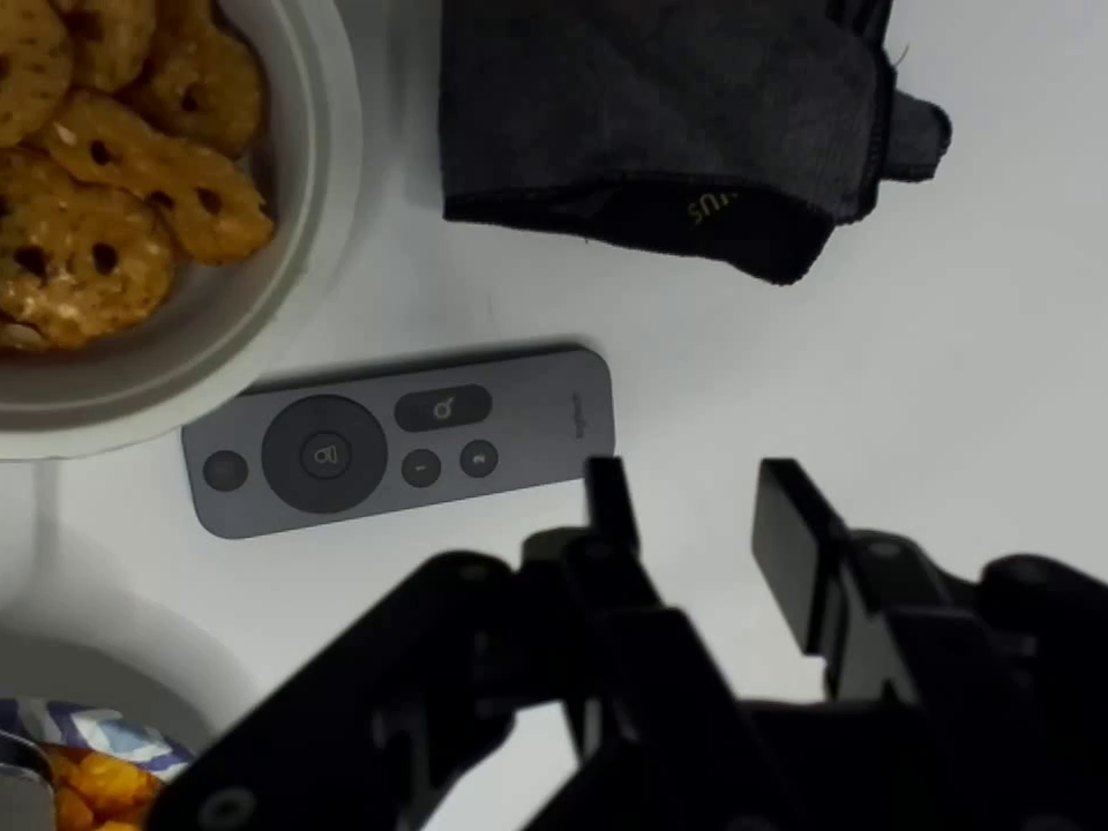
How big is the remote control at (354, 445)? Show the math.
True span ≈ 14.0 cm
Endpoints: (189, 475), (611, 400)
Span in the image = √((611 − 189)² + (475 − 400)²) = 429 px
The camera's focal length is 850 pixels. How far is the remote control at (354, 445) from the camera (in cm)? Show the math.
Depth = focal length × true span / span in the image = 850 × 14.0 / 429 = 27.7 cm
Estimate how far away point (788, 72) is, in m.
0.260
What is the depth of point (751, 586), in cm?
33.9
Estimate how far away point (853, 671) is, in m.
0.121
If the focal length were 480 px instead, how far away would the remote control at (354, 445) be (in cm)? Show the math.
Depth = focal length × true span / span in the image = 480 × 14.0 / 429 = 15.7 cm
